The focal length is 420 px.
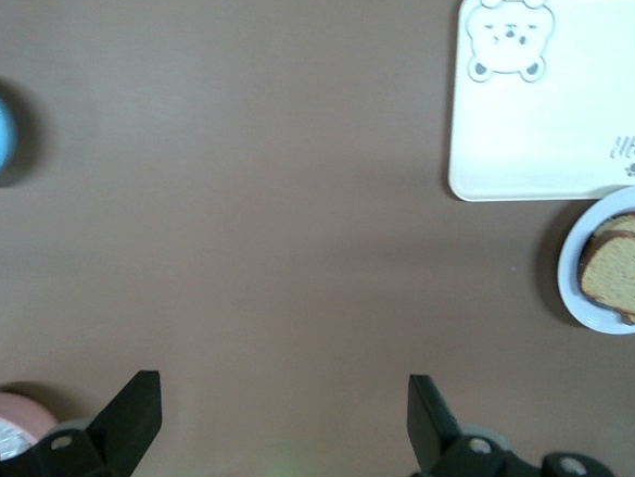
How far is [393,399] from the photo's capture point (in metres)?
0.65

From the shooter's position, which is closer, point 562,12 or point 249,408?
point 562,12

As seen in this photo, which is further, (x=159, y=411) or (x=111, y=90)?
(x=111, y=90)

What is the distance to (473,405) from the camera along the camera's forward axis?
0.67 meters

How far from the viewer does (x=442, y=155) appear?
1.855 feet

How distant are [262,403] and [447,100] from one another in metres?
0.51

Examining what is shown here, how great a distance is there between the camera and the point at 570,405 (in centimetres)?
68.0

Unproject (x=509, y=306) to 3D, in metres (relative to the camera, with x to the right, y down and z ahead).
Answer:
(0.286, 0.102, 0.629)

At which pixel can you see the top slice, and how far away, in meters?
[622,275], 0.564 meters

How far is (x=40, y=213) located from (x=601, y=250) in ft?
2.43

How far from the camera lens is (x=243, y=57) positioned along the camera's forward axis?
0.52 metres

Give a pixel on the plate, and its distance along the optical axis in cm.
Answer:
[571,296], 59.7 cm

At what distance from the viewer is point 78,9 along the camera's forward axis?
48.8cm

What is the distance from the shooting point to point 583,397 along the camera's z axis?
0.68m

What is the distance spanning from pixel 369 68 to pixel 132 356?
512mm

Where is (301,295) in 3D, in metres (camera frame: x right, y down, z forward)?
(-0.023, 0.080, 0.597)

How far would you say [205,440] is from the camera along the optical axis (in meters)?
0.64

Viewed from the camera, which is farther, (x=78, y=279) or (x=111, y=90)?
(x=78, y=279)

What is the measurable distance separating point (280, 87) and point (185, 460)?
0.57 metres
